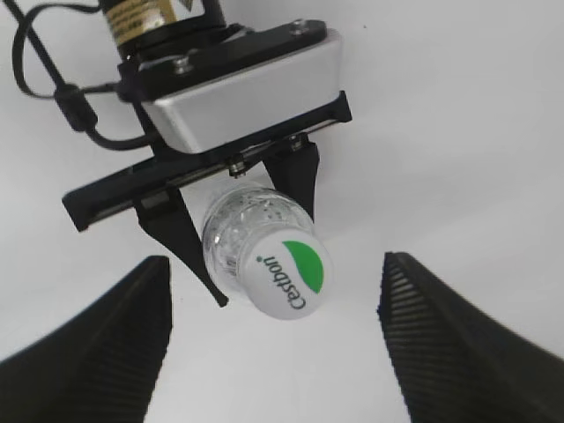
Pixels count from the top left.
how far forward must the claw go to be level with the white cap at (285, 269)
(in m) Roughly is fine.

Still 0.02 metres.

